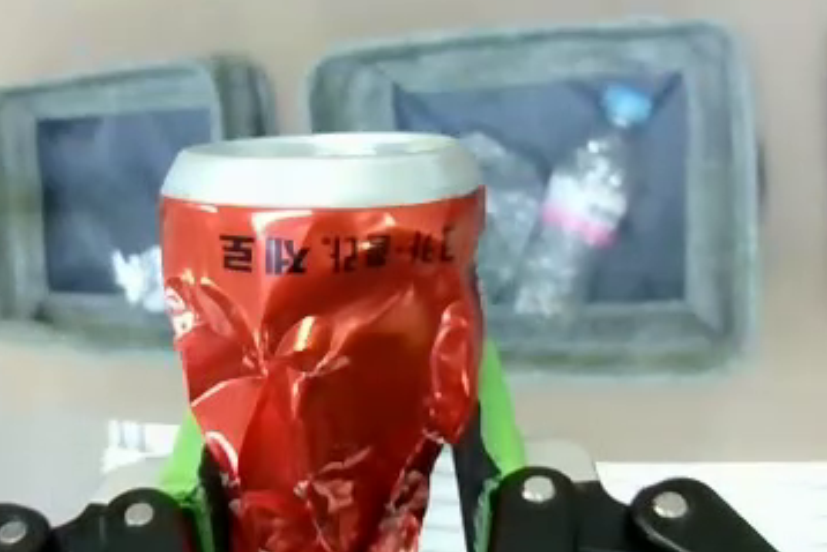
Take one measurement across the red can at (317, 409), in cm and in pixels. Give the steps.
Real size ≈ 4.3 cm
Edges: (190, 409), (474, 409)
Size in pixels = 474 - 190 = 284 px
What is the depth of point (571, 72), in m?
0.558
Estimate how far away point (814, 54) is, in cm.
49.8
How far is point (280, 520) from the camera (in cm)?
11.8
